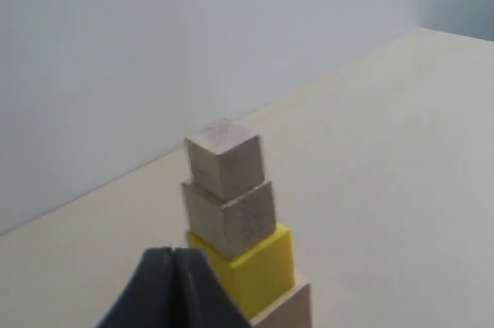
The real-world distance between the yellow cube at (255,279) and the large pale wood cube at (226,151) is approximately 0.114 metres.
